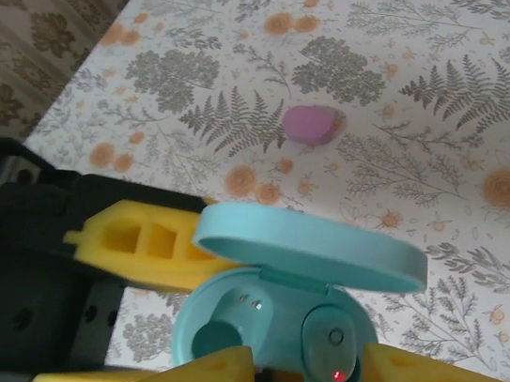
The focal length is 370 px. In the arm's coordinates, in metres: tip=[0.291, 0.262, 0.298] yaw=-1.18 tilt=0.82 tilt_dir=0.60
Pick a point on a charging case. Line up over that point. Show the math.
Charging case: pixel (195, 325)
Going straight down, the gripper lands at: (313, 361)
Error right in the picture ≈ -0.029 m
Error up in the picture ≈ 0.010 m
Picture right, in the arm's axes = (cos(yaw), sin(yaw)) = (cos(-1.18), sin(-1.18)) = (0.381, -0.925)
Picture up, in the arm's axes = (-sin(yaw), cos(yaw)) = (0.925, 0.381)
Move = error right · picture right + error up · picture up = -0.029 · (0.381, -0.925) + 0.010 · (0.925, 0.381) = (-0.002, 0.031) m
Target = tip + move = (0.291, 0.262) + (-0.002, 0.031) = (0.289, 0.293) m
Length of the move = √((-0.002)² + 0.031²) = 0.031 m
Already lined up (within 0.02 m)? 0.031 ≥ 0.02, so no
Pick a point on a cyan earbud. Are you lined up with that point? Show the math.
Cyan earbud: pixel (331, 346)
Going straight down, the gripper lands at: (313, 361)
Error right in the picture ≈ 0.005 m
Error up in the picture ≈ 0.004 m
Picture right, in the arm's axes = (cos(yaw), sin(yaw)) = (cos(-1.18), sin(-1.18)) = (0.381, -0.925)
Picture up, in the arm's axes = (-sin(yaw), cos(yaw)) = (0.925, 0.381)
Move = error right · picture right + error up · picture up = 0.005 · (0.381, -0.925) + 0.004 · (0.925, 0.381) = (0.006, -0.003) m
Target = tip + move = (0.291, 0.262) + (0.006, -0.003) = (0.297, 0.259) m
Length of the move = √(0.006² + (-0.003)²) = 0.007 m
Lined up (within 0.02 m)? 0.007 < 0.02, so yes
